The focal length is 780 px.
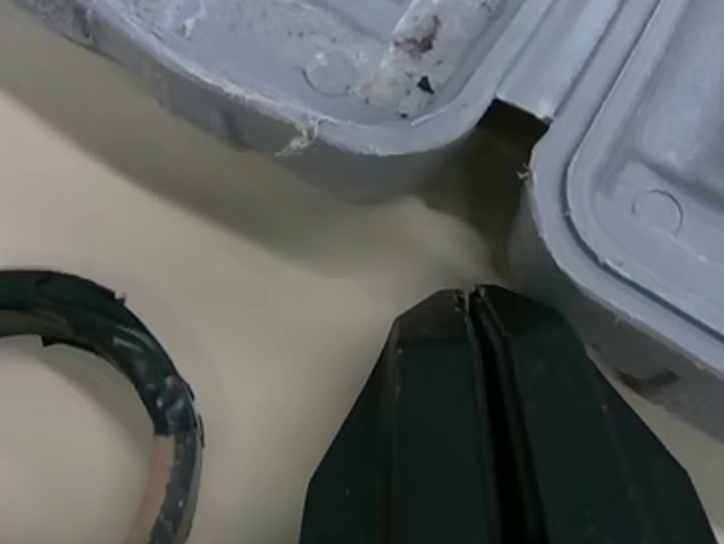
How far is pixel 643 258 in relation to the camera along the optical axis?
0.291ft

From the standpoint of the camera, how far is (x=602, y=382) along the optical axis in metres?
0.08

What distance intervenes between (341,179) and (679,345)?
1.76 inches

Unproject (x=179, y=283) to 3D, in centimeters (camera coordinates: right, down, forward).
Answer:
(-2.4, 0.2, 10.6)

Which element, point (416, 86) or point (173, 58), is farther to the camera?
point (416, 86)

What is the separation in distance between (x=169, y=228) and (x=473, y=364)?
0.05 metres

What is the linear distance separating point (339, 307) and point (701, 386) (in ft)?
0.15

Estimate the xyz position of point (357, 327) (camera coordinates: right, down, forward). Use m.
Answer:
(-0.001, 0.007, 0.106)

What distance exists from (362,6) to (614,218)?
0.171 feet

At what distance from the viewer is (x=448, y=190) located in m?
0.11

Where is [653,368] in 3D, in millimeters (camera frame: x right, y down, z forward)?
(35, 12, 91)

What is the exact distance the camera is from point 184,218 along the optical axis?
0.359ft

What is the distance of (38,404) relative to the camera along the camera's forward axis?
3.88 inches

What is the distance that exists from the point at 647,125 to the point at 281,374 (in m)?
0.06

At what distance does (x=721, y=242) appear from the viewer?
0.11 metres

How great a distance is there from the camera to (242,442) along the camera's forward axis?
0.325 ft

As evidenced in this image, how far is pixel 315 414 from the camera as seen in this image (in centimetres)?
10.1

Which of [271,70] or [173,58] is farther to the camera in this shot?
[271,70]

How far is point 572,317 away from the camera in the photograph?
0.298 feet

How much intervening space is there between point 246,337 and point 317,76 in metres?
0.04

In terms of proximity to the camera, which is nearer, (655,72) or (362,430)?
(362,430)
